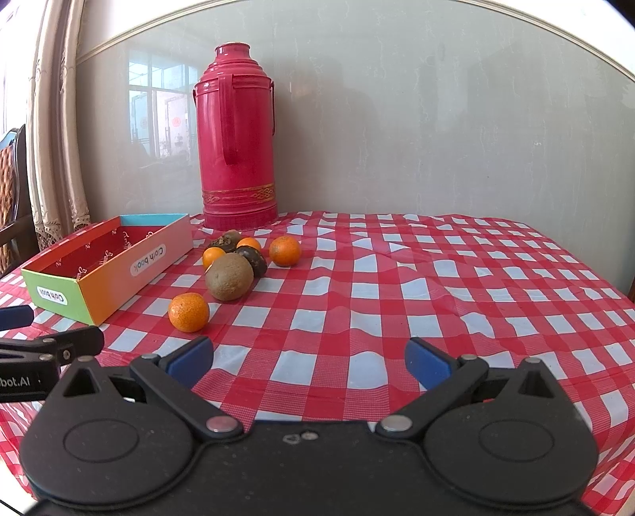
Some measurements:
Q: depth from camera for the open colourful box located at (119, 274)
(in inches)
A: 11.2 in
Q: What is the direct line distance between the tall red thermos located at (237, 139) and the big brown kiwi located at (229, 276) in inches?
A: 10.9 in
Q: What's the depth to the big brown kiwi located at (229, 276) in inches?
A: 11.4 in
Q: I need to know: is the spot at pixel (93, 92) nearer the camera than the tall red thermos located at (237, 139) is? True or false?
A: false
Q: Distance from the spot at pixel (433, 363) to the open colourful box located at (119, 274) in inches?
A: 12.7 in
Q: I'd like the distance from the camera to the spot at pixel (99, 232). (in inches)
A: 16.0 in
